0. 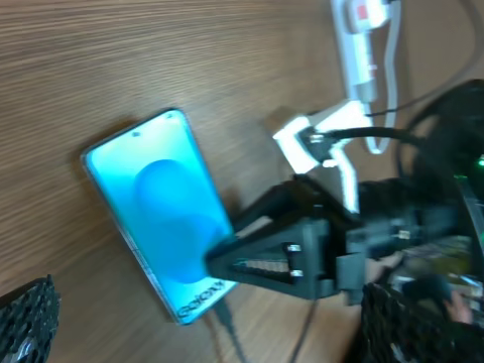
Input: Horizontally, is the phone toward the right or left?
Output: Left.
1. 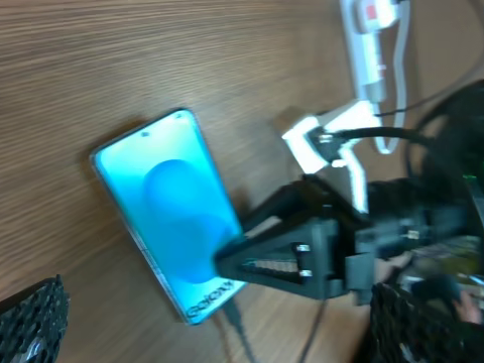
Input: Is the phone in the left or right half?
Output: Left.
